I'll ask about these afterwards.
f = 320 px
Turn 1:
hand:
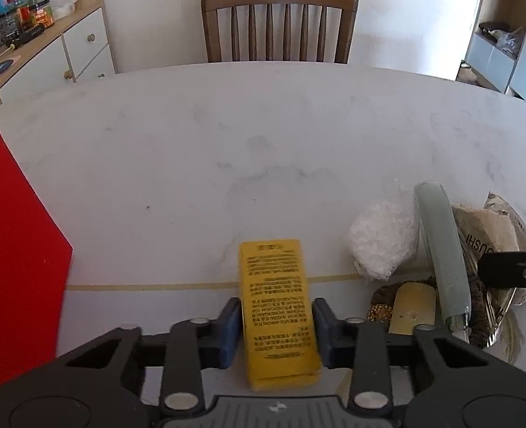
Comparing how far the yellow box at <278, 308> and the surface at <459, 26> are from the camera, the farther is the surface at <459, 26>.
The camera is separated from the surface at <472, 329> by 137 millimetres.
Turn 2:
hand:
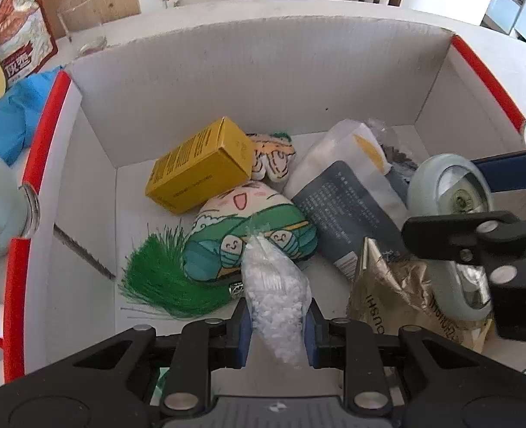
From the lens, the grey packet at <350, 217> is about 184 millimetres away.
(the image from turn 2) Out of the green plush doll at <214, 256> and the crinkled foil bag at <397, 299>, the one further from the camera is the green plush doll.
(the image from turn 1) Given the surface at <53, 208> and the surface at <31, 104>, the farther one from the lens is the surface at <31, 104>.
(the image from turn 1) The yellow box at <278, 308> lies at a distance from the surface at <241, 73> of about 302 millimetres.
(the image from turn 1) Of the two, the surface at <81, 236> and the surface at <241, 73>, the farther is the surface at <241, 73>.
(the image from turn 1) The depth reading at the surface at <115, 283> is 181 millimetres.
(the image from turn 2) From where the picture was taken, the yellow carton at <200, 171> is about 188 millimetres away.
